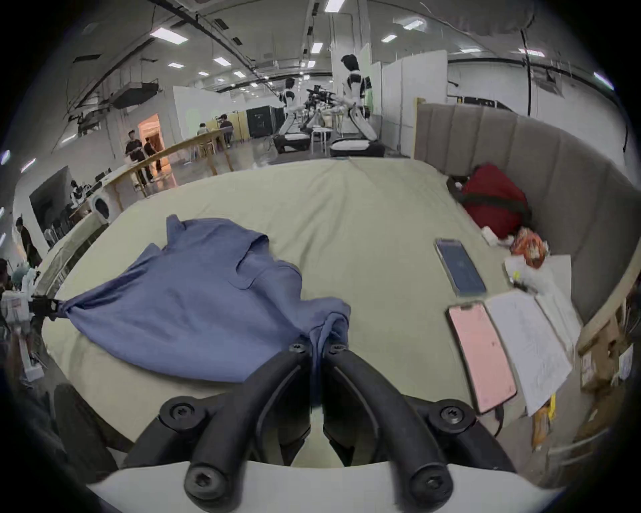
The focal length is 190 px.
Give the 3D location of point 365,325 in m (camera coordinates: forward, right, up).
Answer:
(0.238, 0.060, -0.092)

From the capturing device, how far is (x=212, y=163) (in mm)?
1566

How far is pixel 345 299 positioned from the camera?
272 mm

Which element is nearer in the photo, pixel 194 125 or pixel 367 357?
pixel 367 357

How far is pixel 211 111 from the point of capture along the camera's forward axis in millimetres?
5042

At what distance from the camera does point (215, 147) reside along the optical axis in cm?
517.3

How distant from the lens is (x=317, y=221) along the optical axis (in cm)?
43.9

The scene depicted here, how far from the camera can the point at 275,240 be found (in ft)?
1.277

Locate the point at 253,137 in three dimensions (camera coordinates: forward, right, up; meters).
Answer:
(6.325, -2.701, 4.774)

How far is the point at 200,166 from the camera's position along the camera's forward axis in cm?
415.1

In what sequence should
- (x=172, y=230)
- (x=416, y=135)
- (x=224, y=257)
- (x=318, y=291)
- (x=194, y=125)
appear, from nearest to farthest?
(x=318, y=291)
(x=224, y=257)
(x=172, y=230)
(x=416, y=135)
(x=194, y=125)

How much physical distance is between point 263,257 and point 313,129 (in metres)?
4.667

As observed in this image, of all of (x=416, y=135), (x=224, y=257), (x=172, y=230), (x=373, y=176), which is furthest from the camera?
(x=416, y=135)

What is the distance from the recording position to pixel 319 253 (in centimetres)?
35.1

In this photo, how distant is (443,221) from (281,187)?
20.93 inches

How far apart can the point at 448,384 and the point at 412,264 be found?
0.694 ft

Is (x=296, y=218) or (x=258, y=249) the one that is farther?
(x=296, y=218)

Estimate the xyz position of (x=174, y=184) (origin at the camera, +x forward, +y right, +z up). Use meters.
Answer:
(3.302, -3.360, 1.665)

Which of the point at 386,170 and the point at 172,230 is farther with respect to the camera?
the point at 386,170

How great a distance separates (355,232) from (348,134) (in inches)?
203.47

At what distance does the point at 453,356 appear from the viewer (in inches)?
7.34

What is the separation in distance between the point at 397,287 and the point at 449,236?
21.8cm

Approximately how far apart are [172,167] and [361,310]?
794.7cm
